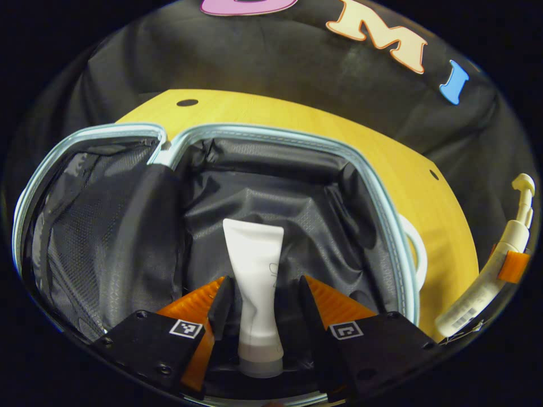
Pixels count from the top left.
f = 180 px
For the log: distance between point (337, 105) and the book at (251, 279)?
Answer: not in this picture
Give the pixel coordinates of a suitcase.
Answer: (304, 141)
